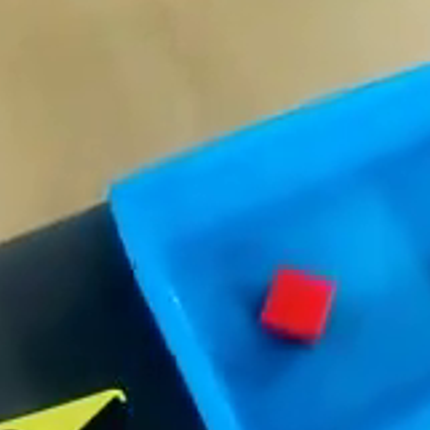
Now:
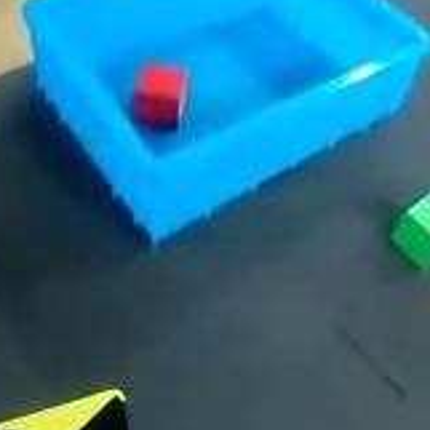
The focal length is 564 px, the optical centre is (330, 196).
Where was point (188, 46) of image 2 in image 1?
[339, 202]
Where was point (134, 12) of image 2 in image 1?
[271, 174]
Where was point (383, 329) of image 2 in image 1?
out of view
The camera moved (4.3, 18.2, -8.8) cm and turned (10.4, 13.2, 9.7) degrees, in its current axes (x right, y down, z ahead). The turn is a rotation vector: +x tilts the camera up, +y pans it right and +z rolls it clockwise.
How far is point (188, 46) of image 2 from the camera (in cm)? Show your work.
In image 1: (339, 202)
Lens distortion: too large to triangulate
Depth by eye ≈ 40.6 cm
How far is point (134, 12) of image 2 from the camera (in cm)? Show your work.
In image 1: (271, 174)
Lens distortion: too large to triangulate
Depth by eye ≈ 36.4 cm
